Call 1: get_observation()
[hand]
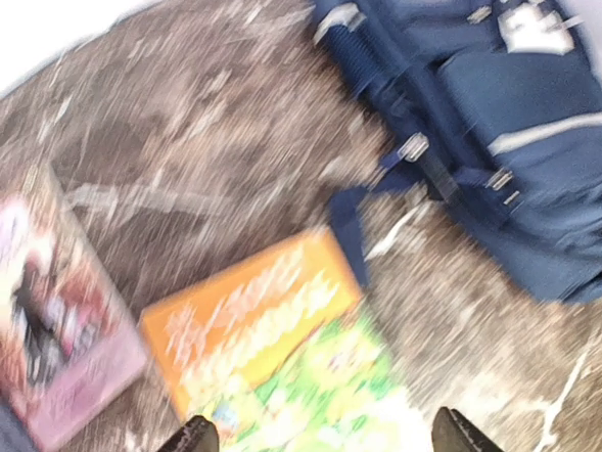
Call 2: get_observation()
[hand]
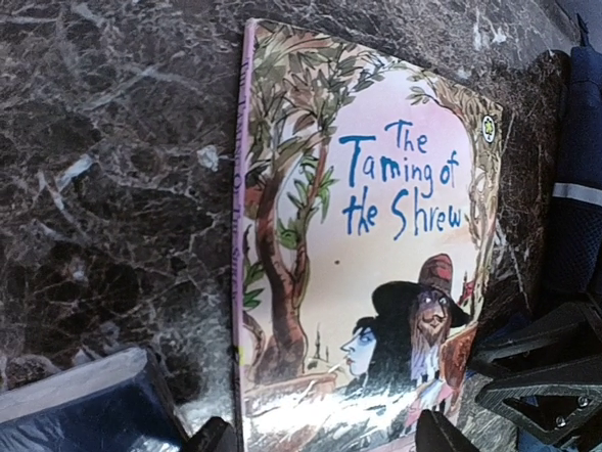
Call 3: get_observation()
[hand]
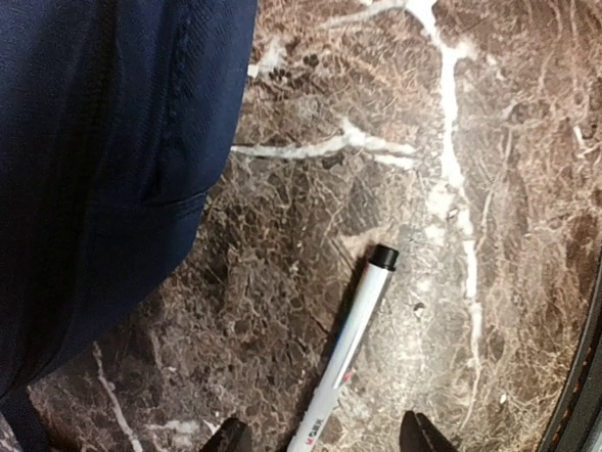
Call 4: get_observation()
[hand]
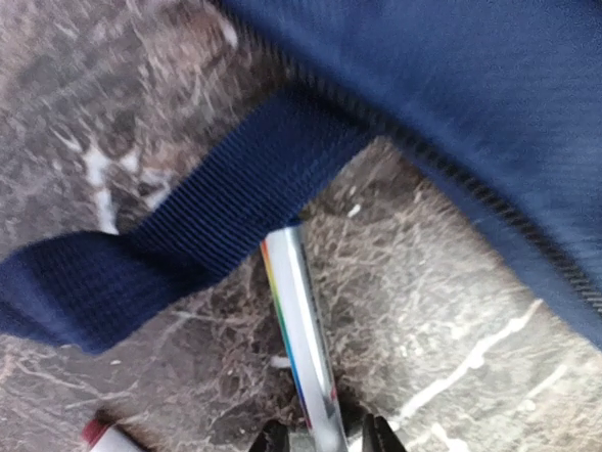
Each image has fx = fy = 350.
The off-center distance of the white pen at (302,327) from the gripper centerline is 0.6 centimetres left.
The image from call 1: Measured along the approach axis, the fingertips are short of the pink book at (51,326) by 9.3 centimetres.
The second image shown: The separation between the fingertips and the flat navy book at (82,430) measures 6.7 centimetres.
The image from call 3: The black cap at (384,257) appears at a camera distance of 12.5 centimetres.
